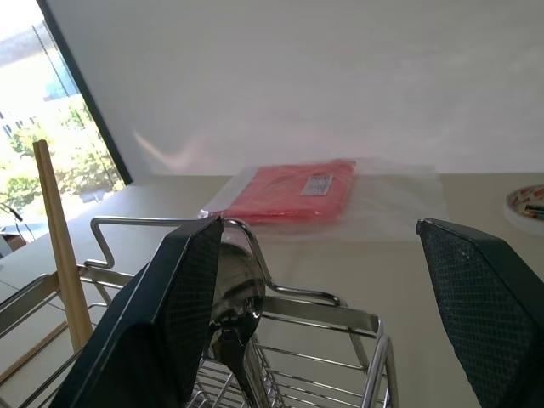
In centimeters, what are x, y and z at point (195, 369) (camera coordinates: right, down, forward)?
(-1.6, 3.6, 7.2)

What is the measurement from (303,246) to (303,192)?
11.3 cm

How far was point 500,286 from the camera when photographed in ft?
0.21

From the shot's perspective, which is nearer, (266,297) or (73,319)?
(266,297)

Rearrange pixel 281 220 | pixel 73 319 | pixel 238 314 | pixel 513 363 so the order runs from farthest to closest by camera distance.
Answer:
pixel 281 220 → pixel 73 319 → pixel 238 314 → pixel 513 363

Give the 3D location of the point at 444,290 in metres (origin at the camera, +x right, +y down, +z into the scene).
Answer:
(0.045, 0.022, 0.084)

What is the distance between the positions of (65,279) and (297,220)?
0.30m

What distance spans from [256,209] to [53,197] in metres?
0.30

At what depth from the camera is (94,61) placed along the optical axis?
91.8 centimetres

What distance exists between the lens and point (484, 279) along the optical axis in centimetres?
6.9

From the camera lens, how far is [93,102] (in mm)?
1010

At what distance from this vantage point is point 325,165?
0.56m

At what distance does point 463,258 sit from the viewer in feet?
0.25

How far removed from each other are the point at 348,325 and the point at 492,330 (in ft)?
0.26

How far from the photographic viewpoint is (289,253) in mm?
407

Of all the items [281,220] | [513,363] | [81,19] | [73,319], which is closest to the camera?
[513,363]

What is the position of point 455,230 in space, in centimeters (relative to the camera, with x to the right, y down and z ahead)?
(4.6, 0.6, 8.1)

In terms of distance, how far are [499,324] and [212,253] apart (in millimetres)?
64

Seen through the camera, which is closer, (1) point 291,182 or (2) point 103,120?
(1) point 291,182

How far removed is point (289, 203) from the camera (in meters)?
0.48

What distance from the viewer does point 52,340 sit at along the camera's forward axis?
0.41 meters

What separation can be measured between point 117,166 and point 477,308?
3.852 ft
